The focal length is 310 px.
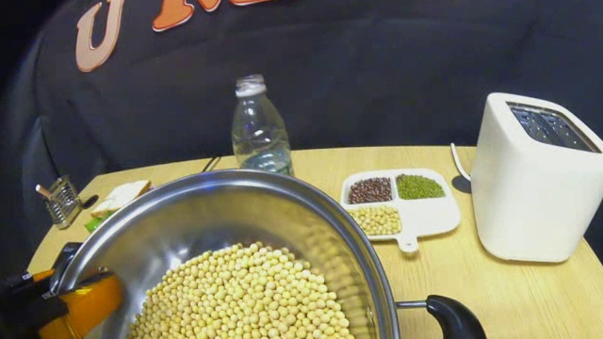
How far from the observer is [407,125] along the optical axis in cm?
64.0

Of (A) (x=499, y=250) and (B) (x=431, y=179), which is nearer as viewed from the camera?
(A) (x=499, y=250)

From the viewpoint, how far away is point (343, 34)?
0.573m

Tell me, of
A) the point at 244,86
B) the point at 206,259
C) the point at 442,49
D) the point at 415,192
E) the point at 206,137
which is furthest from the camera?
the point at 206,137

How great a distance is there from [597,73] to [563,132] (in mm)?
413

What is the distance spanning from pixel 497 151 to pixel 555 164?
0.081m

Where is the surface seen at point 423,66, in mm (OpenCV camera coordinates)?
(231, -254, 567)

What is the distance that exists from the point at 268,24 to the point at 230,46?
96 mm

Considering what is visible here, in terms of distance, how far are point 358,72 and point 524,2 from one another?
15.66 inches

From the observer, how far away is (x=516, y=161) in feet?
0.727

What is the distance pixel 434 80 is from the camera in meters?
0.574

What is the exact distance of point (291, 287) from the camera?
0.630ft

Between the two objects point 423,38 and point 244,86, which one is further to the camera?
point 423,38

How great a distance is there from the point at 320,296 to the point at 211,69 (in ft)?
2.049

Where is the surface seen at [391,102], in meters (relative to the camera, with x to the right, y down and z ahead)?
(0.182, -0.168, 0.621)

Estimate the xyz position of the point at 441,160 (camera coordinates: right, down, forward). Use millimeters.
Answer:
(253, -24, 513)

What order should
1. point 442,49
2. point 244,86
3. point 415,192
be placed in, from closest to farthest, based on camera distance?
point 244,86, point 415,192, point 442,49

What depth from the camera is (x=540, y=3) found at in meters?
0.404

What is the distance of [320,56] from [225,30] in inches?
8.95

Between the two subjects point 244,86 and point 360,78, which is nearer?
point 244,86

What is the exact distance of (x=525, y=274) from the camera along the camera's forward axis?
0.237 m

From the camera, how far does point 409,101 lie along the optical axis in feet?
2.007

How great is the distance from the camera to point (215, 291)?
20.4 centimetres
